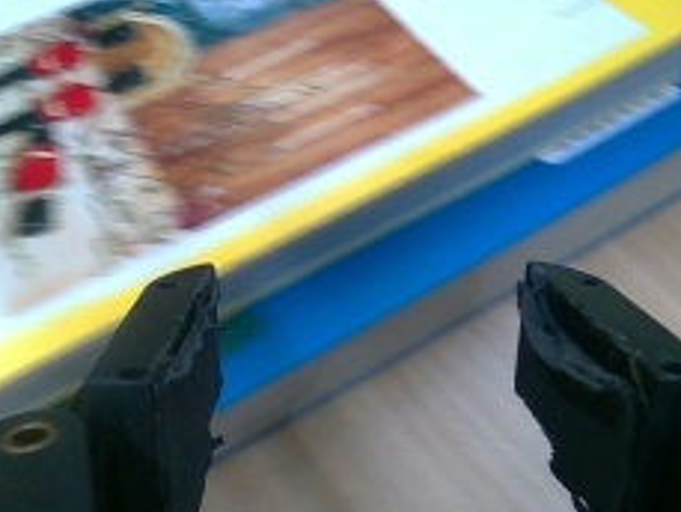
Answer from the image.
Query: Compare the depth of the surface at x=495, y=367 and the surface at x=16, y=320. Which is farther?
Options: the surface at x=495, y=367 | the surface at x=16, y=320
Result: the surface at x=495, y=367
Query: Check whether the distance from the camera to the surface at x=673, y=406 exceeds 0.04 metres.
Options: Yes | No
Result: Yes
Query: Can you tell how far the surface at x=569, y=251 is from the camera?
Options: 0.09 metres | 0.06 metres | 0.18 metres | 0.13 metres
Result: 0.18 metres
Query: In terms of distance from the camera, does the surface at x=55, y=343 exceed the surface at x=664, y=278?
Options: No | Yes
Result: No
Query: Report the point-to-point distance between the surface at x=664, y=278 and the surface at x=495, y=367.
Options: 0.06 metres | 0.04 metres
Result: 0.06 metres
